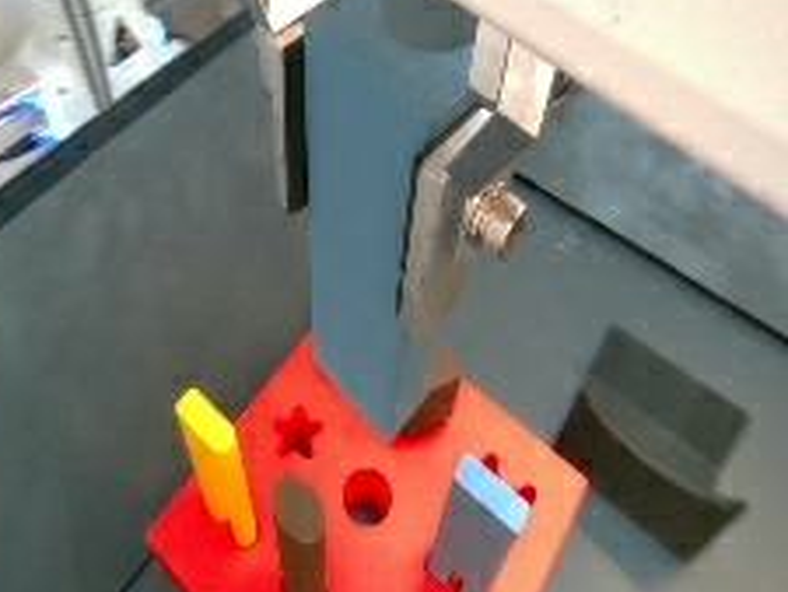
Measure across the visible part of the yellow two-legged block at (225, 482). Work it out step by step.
True size ≈ 10.1 cm
Opposite edges: (194, 389), (246, 545)
Size in pixels = sqrt((246 - 194)^2 + (545 - 389)^2) = 164 px
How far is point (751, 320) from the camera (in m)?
0.536
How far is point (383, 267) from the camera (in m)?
0.156
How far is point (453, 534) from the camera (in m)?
0.326
